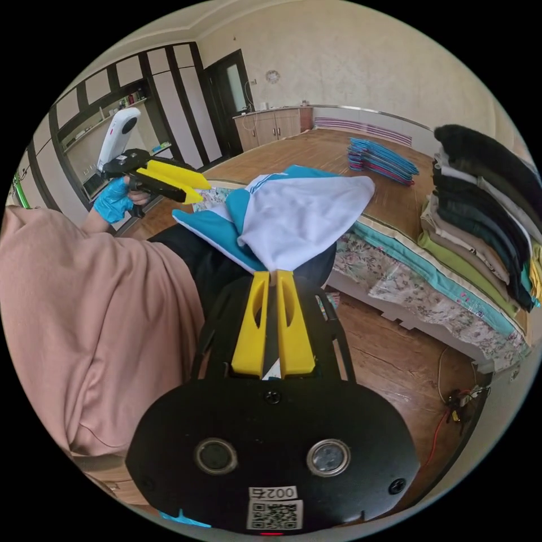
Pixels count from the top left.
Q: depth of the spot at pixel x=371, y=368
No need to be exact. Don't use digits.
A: Six hundred fifty-six millimetres.
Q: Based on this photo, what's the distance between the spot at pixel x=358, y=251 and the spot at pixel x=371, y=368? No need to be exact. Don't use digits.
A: Six hundred thirty-seven millimetres.
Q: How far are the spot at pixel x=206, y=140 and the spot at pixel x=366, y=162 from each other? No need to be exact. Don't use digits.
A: Three thousand four hundred fifty-five millimetres.
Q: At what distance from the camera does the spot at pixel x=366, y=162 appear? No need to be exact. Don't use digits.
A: Six hundred thirty-eight millimetres.
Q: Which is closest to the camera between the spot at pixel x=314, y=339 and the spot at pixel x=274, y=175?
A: The spot at pixel x=314, y=339.
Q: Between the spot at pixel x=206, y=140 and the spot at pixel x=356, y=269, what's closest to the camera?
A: The spot at pixel x=356, y=269.
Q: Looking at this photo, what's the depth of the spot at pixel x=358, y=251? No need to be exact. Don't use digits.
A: Five hundred six millimetres.
